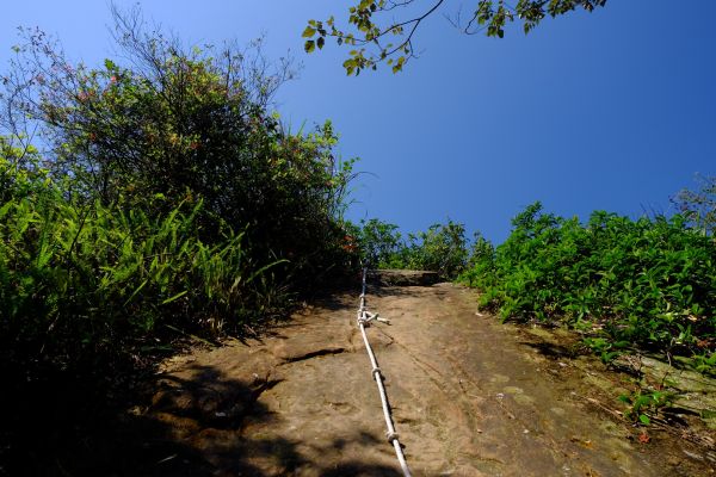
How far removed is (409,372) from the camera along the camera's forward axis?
2844 millimetres

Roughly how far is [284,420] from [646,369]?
247cm

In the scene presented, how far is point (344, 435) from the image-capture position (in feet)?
6.74

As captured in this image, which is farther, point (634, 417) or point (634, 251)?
point (634, 251)

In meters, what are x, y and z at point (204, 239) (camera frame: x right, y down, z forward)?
(-1.87, 0.01, 4.91)

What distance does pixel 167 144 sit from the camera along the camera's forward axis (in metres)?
5.08

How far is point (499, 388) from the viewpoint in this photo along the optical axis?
2.65 metres

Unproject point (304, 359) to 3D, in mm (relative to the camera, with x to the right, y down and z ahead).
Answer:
(-397, 905, 3010)

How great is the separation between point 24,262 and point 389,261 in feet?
20.8

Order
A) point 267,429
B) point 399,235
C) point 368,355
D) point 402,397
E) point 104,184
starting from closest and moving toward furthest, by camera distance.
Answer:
point 267,429
point 402,397
point 368,355
point 104,184
point 399,235

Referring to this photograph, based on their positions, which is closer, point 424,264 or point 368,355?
point 368,355

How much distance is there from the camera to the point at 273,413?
7.41ft

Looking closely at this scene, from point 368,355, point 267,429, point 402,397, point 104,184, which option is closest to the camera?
point 267,429

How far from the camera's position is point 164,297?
10.7ft

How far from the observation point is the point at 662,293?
3.14 meters

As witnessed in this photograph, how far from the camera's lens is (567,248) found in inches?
159

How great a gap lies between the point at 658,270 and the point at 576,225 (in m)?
1.36

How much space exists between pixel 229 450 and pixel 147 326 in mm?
1333

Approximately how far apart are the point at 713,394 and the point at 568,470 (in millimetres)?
1374

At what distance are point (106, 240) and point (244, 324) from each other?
1274mm

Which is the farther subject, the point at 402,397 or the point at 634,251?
the point at 634,251

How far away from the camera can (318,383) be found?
8.61 feet

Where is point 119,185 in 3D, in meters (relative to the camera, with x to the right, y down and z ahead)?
(-3.04, -0.68, 5.14)
